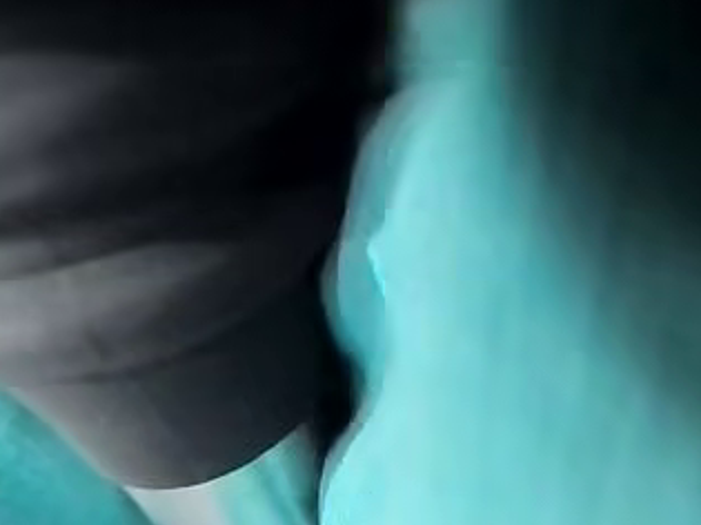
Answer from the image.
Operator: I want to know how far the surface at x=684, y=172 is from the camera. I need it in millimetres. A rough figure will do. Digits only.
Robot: 51
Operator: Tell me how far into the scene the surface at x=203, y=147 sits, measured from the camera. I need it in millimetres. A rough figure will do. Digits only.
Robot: 52
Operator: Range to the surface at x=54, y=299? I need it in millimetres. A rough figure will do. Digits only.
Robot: 57
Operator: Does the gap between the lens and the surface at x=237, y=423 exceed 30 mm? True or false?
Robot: True.
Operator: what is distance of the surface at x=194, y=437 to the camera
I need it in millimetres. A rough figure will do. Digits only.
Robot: 64
